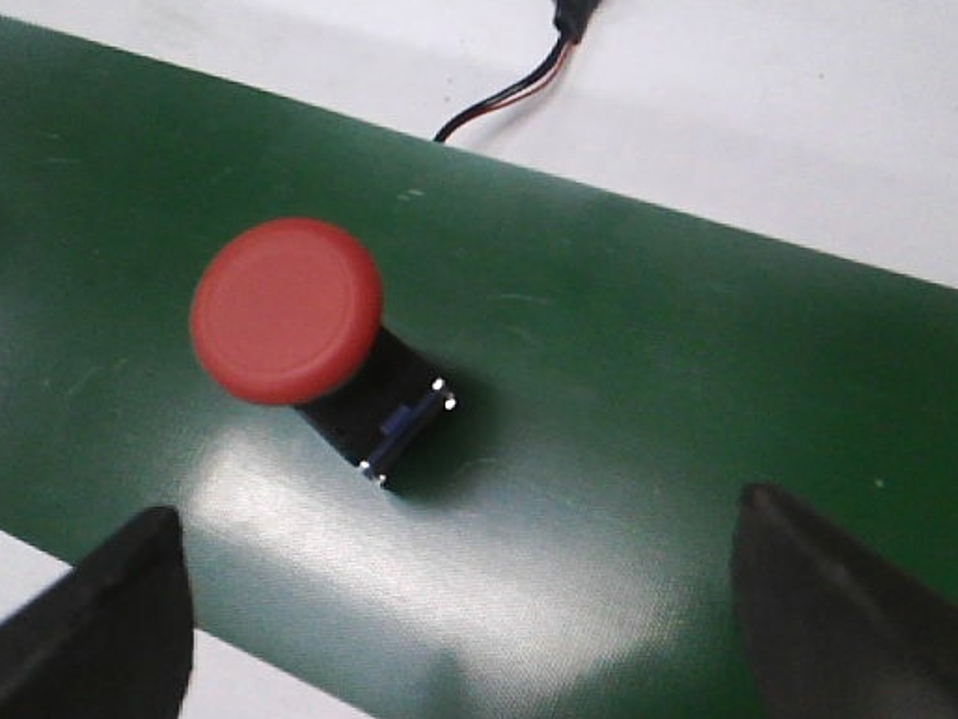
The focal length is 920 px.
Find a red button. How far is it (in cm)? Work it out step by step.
Pixel: (289, 300)
Endpoints: (192, 311), (381, 311)
Size in the image = 381 - 192 = 189 px
Real size ≈ 3.4 cm
Distance from the camera = focal length × real size / size in the image = 920 × 3.4 / 189 = 16.6 cm
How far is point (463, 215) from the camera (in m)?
0.255
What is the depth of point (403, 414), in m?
0.204
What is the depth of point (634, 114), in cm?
33.8
